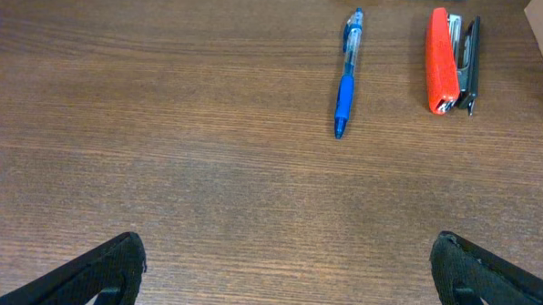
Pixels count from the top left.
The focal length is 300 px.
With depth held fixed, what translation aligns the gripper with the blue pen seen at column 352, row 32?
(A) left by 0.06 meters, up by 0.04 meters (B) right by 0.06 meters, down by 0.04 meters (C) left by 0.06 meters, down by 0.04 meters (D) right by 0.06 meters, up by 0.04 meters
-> (D) right by 0.06 meters, up by 0.04 meters
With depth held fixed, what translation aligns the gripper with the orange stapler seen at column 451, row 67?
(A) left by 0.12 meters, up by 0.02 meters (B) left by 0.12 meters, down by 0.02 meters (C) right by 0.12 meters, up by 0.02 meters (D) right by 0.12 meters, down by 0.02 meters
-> (C) right by 0.12 meters, up by 0.02 meters
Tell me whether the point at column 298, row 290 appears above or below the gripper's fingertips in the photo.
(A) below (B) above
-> (A) below
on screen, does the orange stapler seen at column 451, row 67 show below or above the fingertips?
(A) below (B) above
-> (B) above
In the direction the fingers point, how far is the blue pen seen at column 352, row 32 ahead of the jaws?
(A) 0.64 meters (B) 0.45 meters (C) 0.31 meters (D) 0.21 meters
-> (D) 0.21 meters
